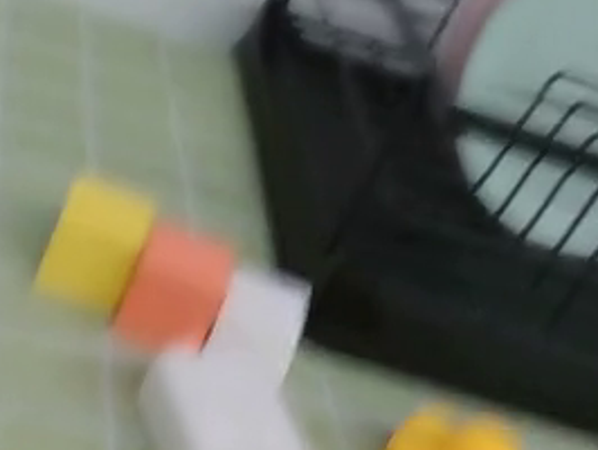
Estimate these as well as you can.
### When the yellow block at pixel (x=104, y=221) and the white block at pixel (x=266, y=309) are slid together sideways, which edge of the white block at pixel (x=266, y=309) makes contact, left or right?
Left

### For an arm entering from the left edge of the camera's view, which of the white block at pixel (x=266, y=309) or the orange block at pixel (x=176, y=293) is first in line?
The orange block

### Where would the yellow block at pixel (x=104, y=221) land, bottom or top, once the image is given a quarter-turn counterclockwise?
Bottom

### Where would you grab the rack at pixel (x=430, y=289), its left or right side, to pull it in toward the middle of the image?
Left

